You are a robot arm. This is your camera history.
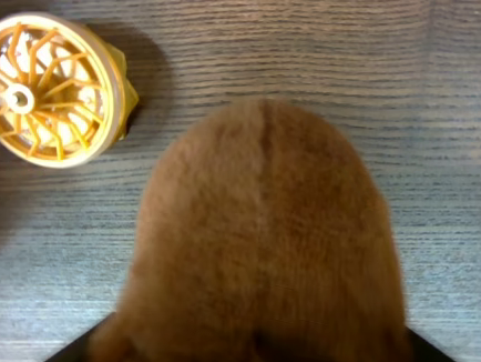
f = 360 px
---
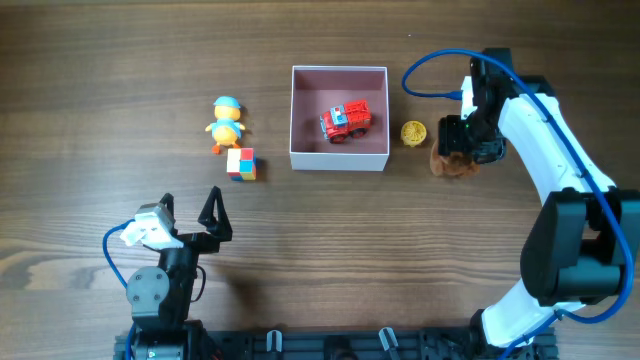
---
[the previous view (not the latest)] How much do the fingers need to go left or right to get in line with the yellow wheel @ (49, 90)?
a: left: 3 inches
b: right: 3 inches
a

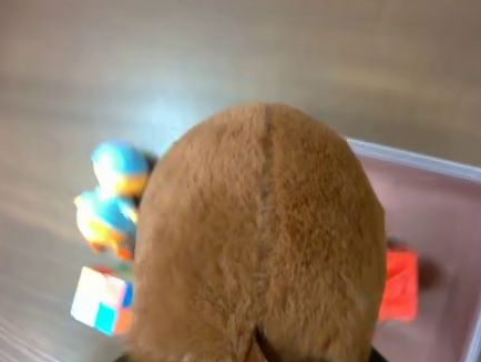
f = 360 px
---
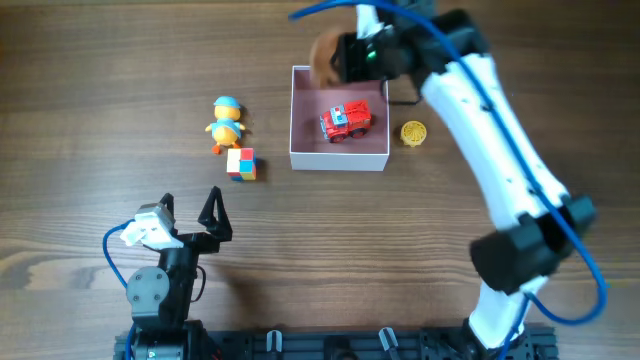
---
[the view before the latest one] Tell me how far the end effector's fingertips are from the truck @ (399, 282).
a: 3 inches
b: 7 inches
b

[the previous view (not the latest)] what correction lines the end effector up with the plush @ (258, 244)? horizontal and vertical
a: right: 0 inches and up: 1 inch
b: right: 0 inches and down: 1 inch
a

